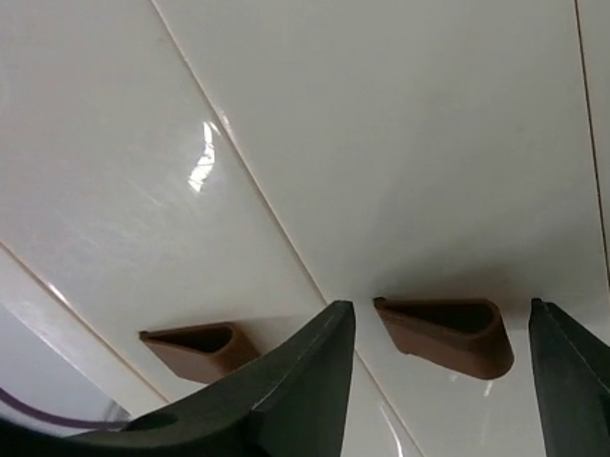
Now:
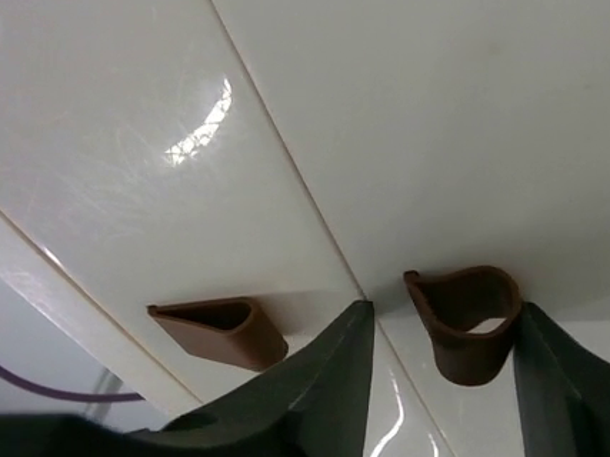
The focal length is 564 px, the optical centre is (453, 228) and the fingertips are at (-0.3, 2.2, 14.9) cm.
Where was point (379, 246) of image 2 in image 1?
[348, 273]
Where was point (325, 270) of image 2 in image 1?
[297, 295]
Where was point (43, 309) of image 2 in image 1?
[44, 336]
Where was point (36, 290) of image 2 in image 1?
[37, 318]
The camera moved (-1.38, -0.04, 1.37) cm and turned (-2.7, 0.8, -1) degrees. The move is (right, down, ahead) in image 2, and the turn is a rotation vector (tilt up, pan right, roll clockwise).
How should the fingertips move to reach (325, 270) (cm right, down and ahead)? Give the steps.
Same point in image 1: (297, 295)
Lens distortion: small
Corrected for the turn = (297, 295) rotated by (2.7, -0.8, 1) degrees = (288, 266)
Disparity in x = 288 - 325 = -37 px
Pixels from centre = 288 - 453 = -165 px
Depth = (focal length * move right - pixels from centre * move ahead) / disparity = (564 * (-1.38) - (-165) * 1.37) / (-37) = (-778.32 - (-226.05)) / (-37) = -552.27 / (-37) = 14.9 cm
Right of the camera = (x - centre x) * depth / focal length = (325 - 453) * 14.9 / 564 = -3.4 cm
Down from the camera = (y - centre y) * depth / focal length = (270 - 228) * 14.9 / 564 = 1.1 cm
From the fingertips = (right, down, depth) - fingertips = (-3.4, 1.1, 14.9) - (-0.3, 2.2, 14.9) = (-3.1, -1.1, 0.0) cm
Between the fingers? maybe
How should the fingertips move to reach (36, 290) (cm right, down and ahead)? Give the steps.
Same point in image 1: (37, 318)
Lens distortion: too large to triangulate
Depth ~ 15.7 cm
Right of the camera ~ -11.8 cm
Down from the camera ~ 1.8 cm
From the fingertips = (right, down, depth) - fingertips = (-11.8, 1.8, 15.7) - (-0.3, 2.2, 14.9) = (-11.5, -0.4, 0.8) cm
Between the fingers? no
